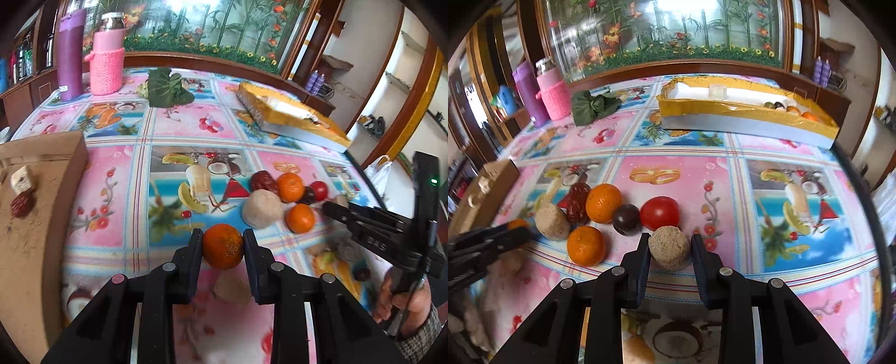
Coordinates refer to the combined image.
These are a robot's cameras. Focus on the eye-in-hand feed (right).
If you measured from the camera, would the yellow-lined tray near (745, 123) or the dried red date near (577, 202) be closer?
Going with the dried red date.

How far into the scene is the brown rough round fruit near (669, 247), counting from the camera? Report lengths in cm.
Close to 10.2 cm.

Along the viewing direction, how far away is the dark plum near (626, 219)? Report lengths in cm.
About 12.7 cm from the camera.

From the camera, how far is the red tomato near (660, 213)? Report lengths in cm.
The depth is 12.3 cm.

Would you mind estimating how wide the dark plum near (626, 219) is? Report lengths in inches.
Maybe 0.9 in.

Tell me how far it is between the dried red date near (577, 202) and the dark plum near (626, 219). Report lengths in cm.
Just about 5.6 cm.

